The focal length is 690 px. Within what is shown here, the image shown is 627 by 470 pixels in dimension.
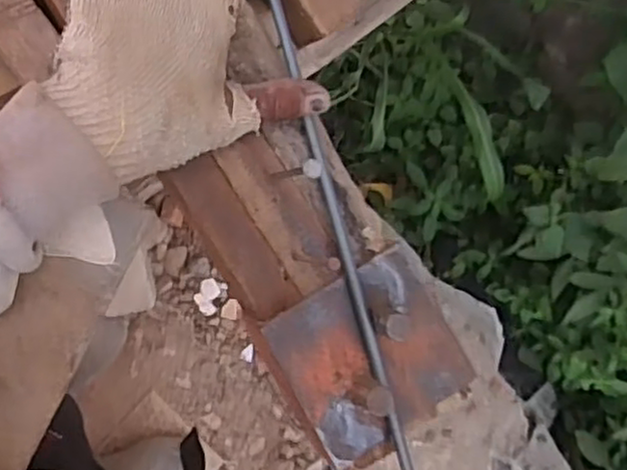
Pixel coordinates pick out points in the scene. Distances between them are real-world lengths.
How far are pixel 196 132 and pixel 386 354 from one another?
0.559ft

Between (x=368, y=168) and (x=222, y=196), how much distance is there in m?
1.63

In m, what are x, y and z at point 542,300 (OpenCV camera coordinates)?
(0.524, 0.135, 1.836)

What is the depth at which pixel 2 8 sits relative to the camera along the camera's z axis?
13.91 inches

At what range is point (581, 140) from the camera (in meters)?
1.60

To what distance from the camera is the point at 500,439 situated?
5.351 feet

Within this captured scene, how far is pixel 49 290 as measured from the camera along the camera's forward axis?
0.37m

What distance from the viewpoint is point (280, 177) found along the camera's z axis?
409 millimetres

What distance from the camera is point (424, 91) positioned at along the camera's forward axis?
1652mm

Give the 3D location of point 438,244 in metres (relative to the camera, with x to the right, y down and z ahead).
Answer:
(0.307, 0.009, 1.911)

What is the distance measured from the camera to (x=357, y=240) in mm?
425

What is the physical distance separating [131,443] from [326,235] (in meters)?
1.09

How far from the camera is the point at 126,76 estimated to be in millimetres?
327

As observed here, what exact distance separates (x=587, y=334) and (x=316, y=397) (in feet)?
5.06

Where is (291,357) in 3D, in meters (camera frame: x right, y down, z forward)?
(-0.016, 0.068, 0.417)

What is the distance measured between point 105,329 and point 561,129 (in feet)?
3.79

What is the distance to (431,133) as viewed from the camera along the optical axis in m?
1.88
